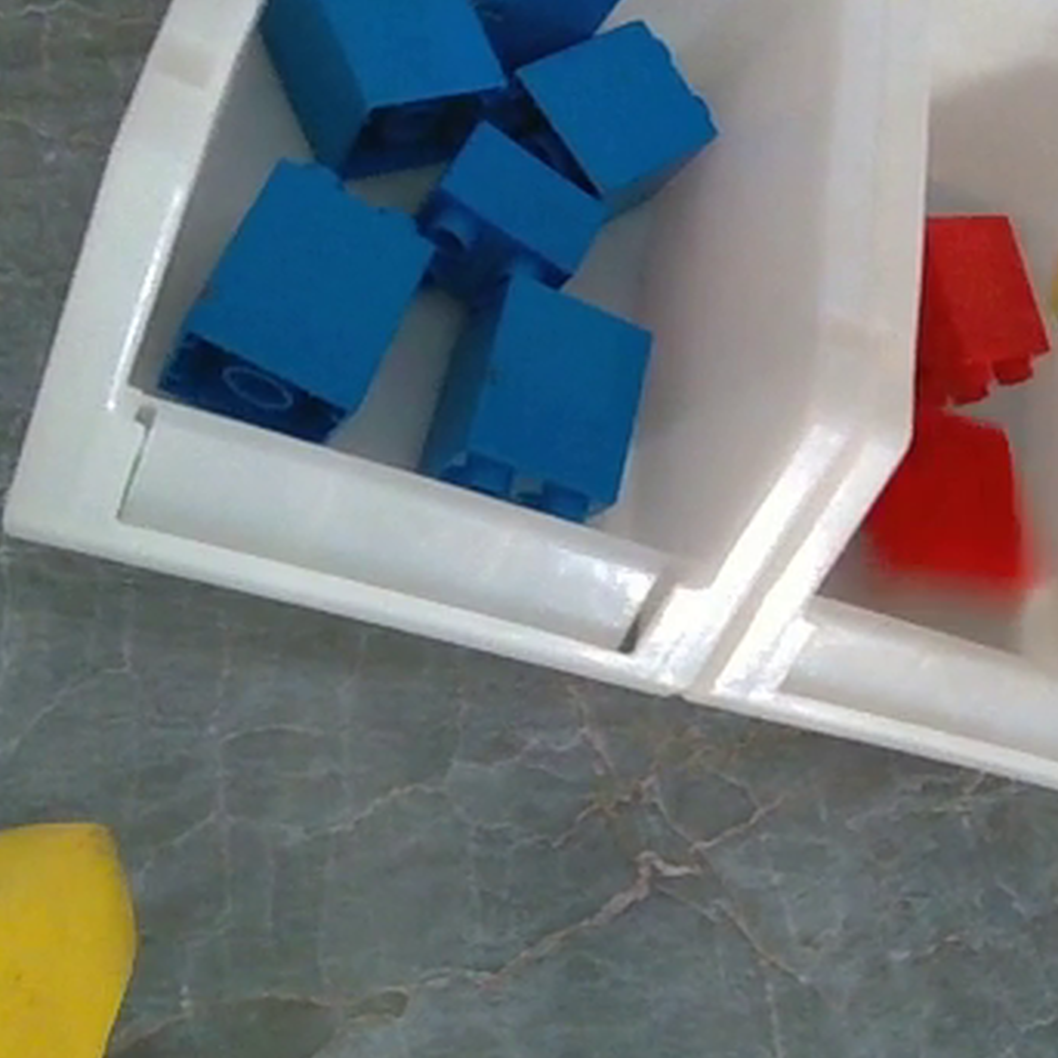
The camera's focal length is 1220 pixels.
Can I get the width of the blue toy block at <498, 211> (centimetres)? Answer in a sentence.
Width-wise, the blue toy block at <498, 211> comes in at 3.1 centimeters.
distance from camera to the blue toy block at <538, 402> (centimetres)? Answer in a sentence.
The depth of the blue toy block at <538, 402> is 22.9 centimeters.
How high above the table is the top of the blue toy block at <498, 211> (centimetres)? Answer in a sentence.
Measured up from the table, the highest point of the blue toy block at <498, 211> is at 3.5 centimeters.
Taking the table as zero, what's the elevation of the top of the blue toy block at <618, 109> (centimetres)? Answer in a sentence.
The top of the blue toy block at <618, 109> is 3.5 centimeters above the table.
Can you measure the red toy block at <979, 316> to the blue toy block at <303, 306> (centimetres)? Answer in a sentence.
The red toy block at <979, 316> and the blue toy block at <303, 306> sit about 16.2 centimeters from each other.
